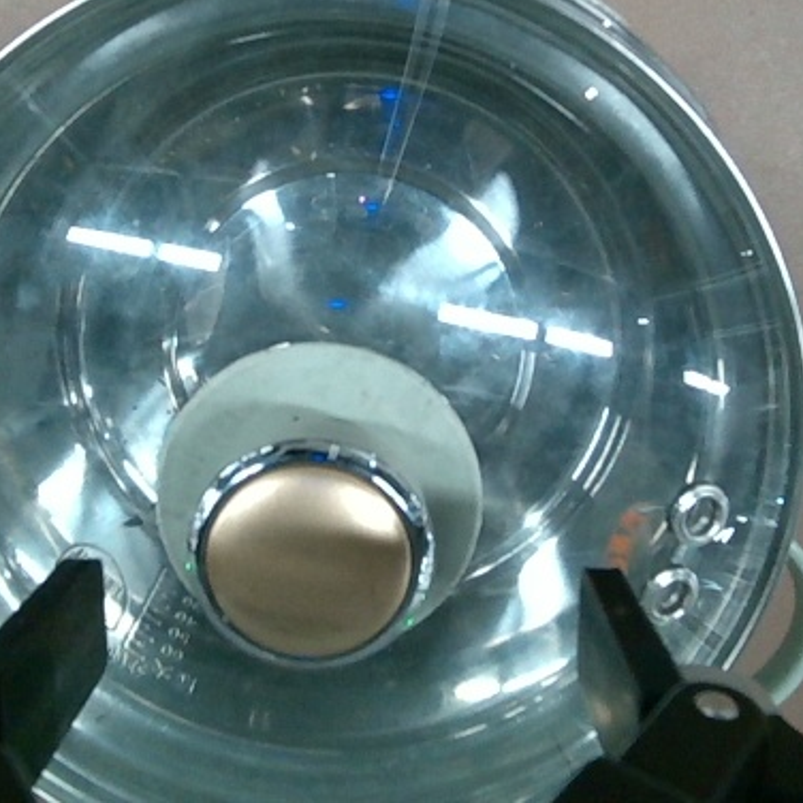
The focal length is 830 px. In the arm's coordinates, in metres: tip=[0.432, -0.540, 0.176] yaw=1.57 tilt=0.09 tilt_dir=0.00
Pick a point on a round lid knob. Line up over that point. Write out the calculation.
Round lid knob: pixel (306, 547)
Going straight down, the gripper lands at: (343, 612)
Offset right in the picture ≈ -0.005 m
Offset up in the picture ≈ 0.022 m
Picture right, in the arm's axes = (cos(yaw), sin(yaw)) = (cos(1.57), sin(1.57)) = (0.001, 1.000)
Picture up, in the arm's axes = (-sin(yaw), cos(yaw)) = (-1.000, 0.001)
Move = offset right × picture right + offset up × picture up = -0.005 × (0.001, 1.000) + 0.022 × (-1.000, 0.001) = (-0.022, -0.005) m
New position = tip + move = (0.432, -0.540) + (-0.022, -0.005) = (0.410, -0.545) m
Length of the move = √((-0.022)² + (-0.005)²) = 0.023 m
Lined up already (within 0.02 m)? 0.023 ≥ 0.02, so no
